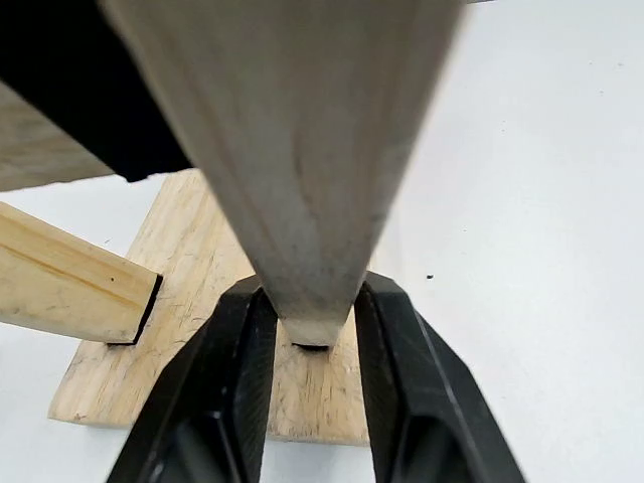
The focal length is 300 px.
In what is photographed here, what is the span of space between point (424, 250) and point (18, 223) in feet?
0.57

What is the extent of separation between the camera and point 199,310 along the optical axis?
0.507 ft

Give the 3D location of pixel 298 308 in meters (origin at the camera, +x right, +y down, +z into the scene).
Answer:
(-0.005, 0.012, 0.080)

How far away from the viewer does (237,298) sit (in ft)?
0.24

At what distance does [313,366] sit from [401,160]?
4.09 inches

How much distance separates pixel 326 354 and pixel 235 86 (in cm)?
11.2

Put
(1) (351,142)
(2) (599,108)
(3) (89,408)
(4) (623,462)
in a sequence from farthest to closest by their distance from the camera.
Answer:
(2) (599,108) > (3) (89,408) > (4) (623,462) > (1) (351,142)

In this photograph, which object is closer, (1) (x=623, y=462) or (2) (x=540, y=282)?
(1) (x=623, y=462)

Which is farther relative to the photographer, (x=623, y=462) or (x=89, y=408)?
(x=89, y=408)

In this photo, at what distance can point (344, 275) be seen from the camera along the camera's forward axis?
6.2 cm

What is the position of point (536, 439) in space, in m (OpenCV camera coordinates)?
(0.082, 0.066, 0.114)

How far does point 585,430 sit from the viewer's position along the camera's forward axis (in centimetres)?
11.2

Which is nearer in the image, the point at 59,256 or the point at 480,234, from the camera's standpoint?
the point at 59,256

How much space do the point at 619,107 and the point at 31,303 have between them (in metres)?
0.34

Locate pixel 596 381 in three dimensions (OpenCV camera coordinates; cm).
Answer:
(11.0, 4.8, 11.9)

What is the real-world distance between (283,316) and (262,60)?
6.9 centimetres

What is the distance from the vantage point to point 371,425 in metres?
0.07

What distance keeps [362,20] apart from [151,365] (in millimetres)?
159

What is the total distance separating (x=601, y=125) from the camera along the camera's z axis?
0.635ft

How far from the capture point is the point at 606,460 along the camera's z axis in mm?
106

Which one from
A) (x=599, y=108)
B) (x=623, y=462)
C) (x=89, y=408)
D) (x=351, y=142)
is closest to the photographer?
(x=351, y=142)

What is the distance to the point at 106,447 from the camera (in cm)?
14.6

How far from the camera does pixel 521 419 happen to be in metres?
0.12
